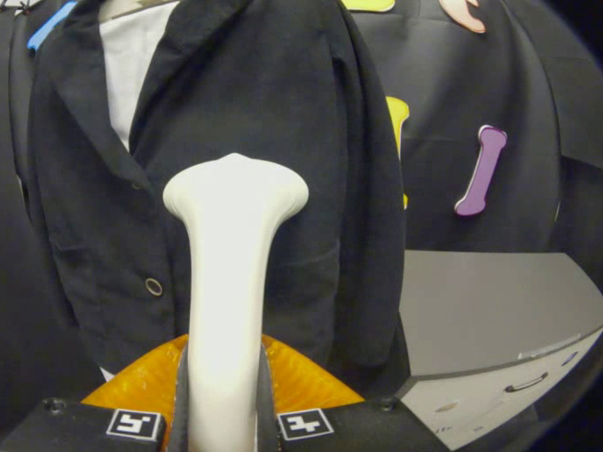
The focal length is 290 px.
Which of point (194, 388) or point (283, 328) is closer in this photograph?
point (194, 388)

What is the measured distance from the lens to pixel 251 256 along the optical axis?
0.134 metres

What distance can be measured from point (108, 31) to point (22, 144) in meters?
0.732

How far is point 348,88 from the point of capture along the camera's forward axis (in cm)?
23.1

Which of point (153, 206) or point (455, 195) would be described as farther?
point (455, 195)

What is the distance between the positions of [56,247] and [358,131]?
0.374m

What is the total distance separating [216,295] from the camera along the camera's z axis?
0.394ft

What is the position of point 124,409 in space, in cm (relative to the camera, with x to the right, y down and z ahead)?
(-4.6, 6.4, 5.4)

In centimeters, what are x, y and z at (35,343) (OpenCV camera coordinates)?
(-91.4, 51.7, 59.7)

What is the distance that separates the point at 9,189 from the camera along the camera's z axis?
514 millimetres

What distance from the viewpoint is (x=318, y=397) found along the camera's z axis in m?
0.085

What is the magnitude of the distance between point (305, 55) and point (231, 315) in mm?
247

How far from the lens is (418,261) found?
18.29 inches

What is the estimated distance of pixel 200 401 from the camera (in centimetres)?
9.2

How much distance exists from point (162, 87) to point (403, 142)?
0.572 m

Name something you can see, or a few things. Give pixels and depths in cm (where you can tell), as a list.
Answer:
- jacket button (153, 286): 25.0 cm
- white shirt (130, 60): 20.0 cm
- garment steamer (228, 273): 12.6 cm
- black jacket (237, 122): 21.6 cm
- grey-topped cabinet (494, 318)

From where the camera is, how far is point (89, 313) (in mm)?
270

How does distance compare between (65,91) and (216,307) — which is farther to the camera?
(65,91)
